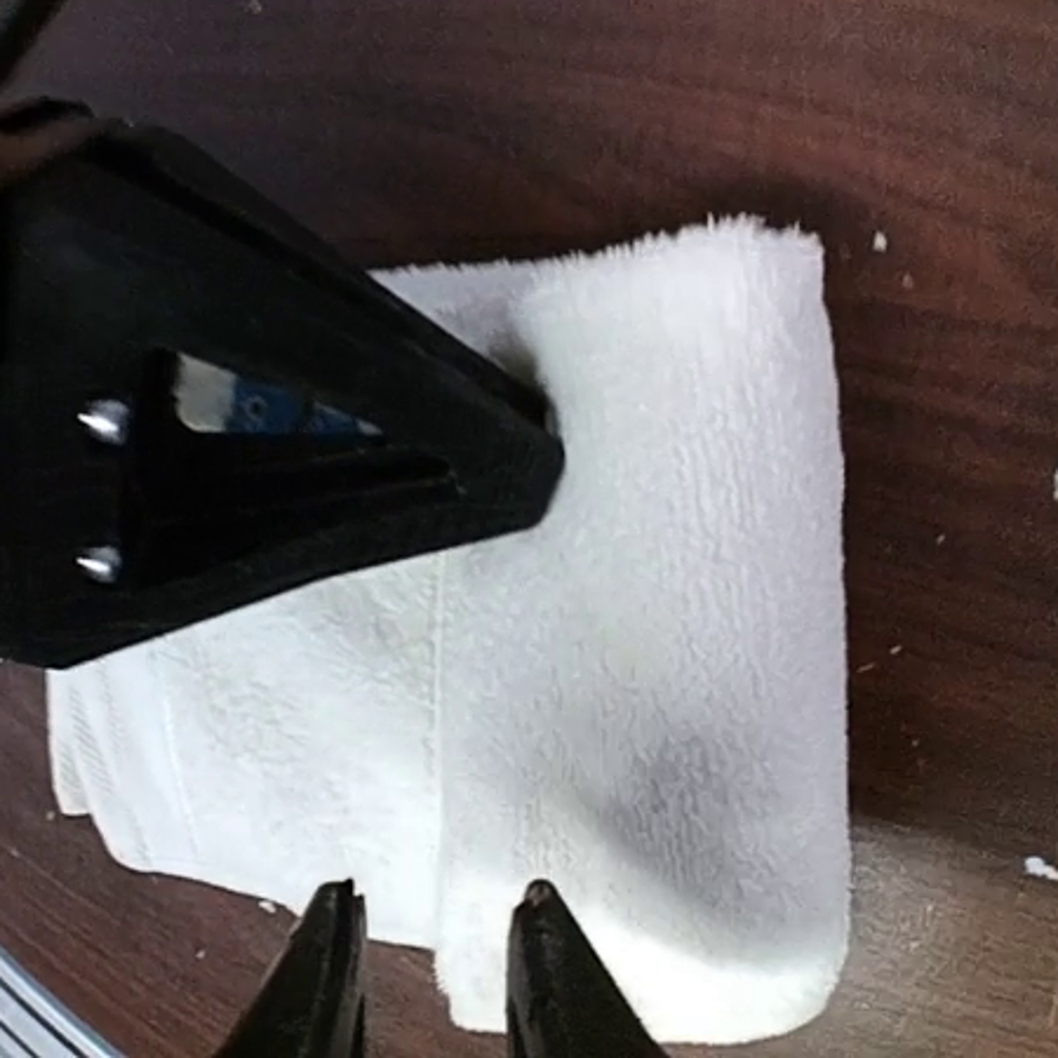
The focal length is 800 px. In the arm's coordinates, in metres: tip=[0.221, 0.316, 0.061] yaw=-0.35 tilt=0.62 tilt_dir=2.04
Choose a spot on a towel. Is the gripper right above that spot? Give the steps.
Towel: at (591, 704)
Going straight down, the gripper lands at: (531, 822)
Offset right in the picture ≈ 0.010 m
Offset up in the picture ≈ 0.022 m
Picture right, in the arm's axes = (cos(yaw), sin(yaw)) = (cos(-0.35), sin(-0.35)) = (0.939, -0.343)
Picture up, in the arm's axes = (-sin(yaw), cos(yaw)) = (0.343, 0.939)
Move = offset right × picture right + offset up × picture up = 0.010 × (0.939, -0.343) + 0.022 × (0.343, 0.939) = (0.017, 0.017) m
New position = tip + move = (0.221, 0.316) + (0.017, 0.017) = (0.238, 0.333) m
Distance to move = √(0.017² + 0.017²) = 0.024 m
Lined up (within 0.02 m)? 0.024 ≥ 0.02, so no
